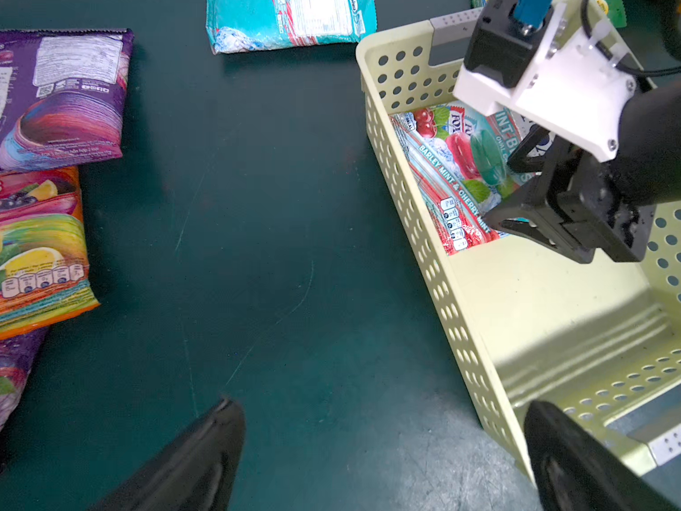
Query: Is the basket at x=587, y=337 to the left of the robot's fingers? True or false?
Result: false
Query: To end up at the purple bag at x=42, y=82, should the basket at x=587, y=337 be nudged left or right?
Result: left
Query: Starting at the basket at x=587, y=337 in the picture, would you move down or up to reach the purple bag at x=42, y=82?
Result: up
